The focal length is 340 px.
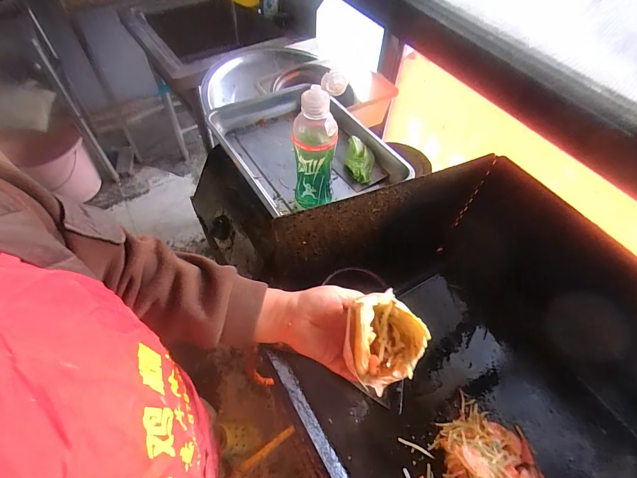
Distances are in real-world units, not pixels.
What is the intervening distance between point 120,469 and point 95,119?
2145 millimetres

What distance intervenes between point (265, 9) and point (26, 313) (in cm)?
146.2

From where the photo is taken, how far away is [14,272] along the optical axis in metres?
0.20

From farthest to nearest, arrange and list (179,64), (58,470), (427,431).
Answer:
(179,64) > (427,431) > (58,470)

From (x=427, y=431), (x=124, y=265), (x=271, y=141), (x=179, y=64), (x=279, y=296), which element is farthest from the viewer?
(x=179, y=64)

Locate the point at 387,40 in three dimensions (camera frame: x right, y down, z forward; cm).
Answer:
(20.7, -59.1, 101.2)

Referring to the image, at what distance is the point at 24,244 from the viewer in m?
0.22

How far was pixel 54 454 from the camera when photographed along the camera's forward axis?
6.99 inches

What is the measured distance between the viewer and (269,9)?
4.333 feet

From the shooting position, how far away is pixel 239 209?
2.324ft

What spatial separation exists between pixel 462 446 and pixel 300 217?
371mm

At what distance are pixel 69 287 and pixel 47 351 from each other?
0.05 m

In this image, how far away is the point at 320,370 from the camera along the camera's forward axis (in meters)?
0.57

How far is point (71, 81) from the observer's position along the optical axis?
1.70 metres

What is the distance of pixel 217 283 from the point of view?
38.0 centimetres

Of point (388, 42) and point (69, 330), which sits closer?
point (69, 330)

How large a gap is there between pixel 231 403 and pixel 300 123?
44.32 inches

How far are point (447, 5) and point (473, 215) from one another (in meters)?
0.49

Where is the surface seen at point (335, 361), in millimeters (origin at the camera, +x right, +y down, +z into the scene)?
(21, 151, 418)

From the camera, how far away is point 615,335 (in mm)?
528

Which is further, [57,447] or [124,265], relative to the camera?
[124,265]

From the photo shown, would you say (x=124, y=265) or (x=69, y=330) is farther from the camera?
(x=124, y=265)

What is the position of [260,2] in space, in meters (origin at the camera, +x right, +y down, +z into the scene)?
(-0.230, -0.946, 1.359)
